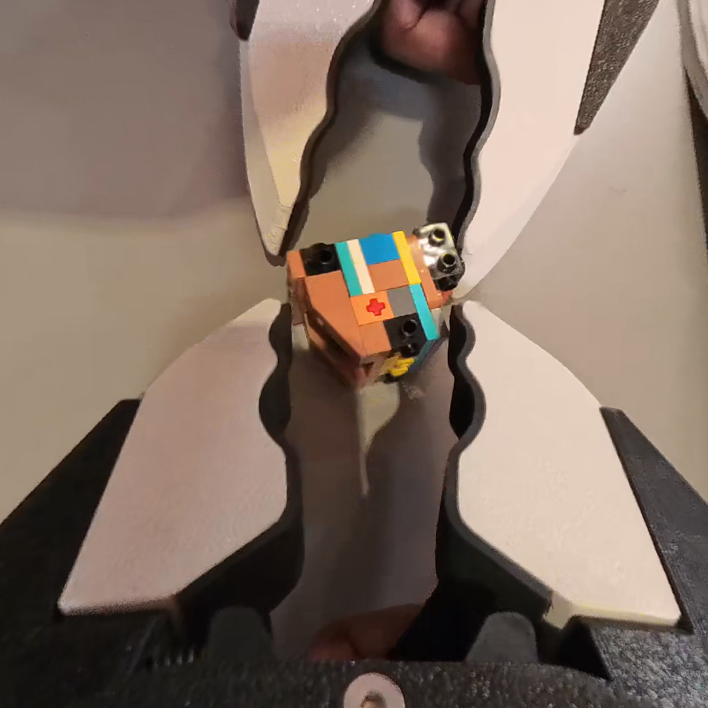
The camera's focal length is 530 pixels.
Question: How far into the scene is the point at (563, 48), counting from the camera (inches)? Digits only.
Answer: 4.9

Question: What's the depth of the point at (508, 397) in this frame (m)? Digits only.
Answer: 0.095

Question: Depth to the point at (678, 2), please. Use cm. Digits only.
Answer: 23.9

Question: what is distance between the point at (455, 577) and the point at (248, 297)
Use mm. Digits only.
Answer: 115

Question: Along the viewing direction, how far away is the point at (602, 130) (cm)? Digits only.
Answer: 20.8

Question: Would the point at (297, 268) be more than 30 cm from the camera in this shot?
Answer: no

